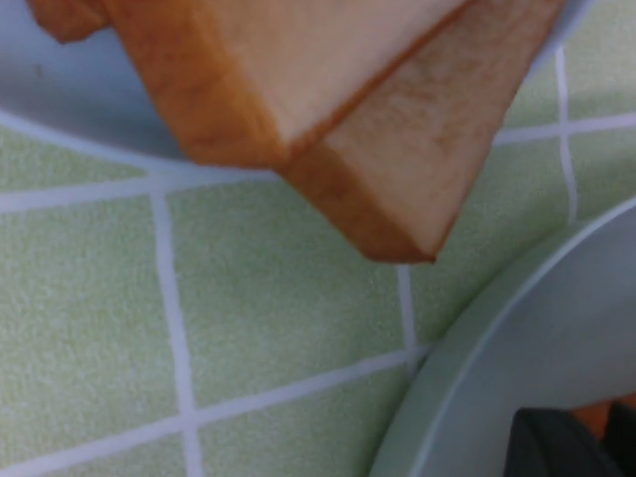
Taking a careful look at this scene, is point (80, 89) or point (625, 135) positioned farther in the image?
point (625, 135)

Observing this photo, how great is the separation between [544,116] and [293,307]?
7.3 centimetres

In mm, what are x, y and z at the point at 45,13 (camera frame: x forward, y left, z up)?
(104, 36, 29)

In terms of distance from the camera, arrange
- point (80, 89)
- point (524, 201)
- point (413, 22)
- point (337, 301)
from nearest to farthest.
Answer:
point (413, 22) < point (80, 89) < point (337, 301) < point (524, 201)

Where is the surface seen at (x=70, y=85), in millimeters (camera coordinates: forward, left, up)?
(108, 34, 21)

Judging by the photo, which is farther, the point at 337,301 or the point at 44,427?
the point at 337,301

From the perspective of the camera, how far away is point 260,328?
0.137 m

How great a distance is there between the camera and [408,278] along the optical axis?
0.155 m

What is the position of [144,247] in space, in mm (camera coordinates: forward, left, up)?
(124, 27, -1)

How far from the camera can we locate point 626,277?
18.9 cm

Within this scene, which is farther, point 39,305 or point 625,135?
point 625,135

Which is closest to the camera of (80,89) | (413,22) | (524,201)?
(413,22)

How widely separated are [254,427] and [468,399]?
0.159 feet

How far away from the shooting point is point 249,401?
0.447 feet

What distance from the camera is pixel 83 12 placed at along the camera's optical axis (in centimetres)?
10.1

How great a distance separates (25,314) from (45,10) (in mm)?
43

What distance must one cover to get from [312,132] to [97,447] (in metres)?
0.067

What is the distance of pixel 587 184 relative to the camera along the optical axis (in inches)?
7.22

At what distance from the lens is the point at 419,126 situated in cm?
10.7

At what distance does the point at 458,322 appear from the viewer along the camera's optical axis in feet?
0.524

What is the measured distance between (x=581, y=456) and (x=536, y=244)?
0.077 metres

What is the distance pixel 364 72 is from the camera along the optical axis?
0.085 meters
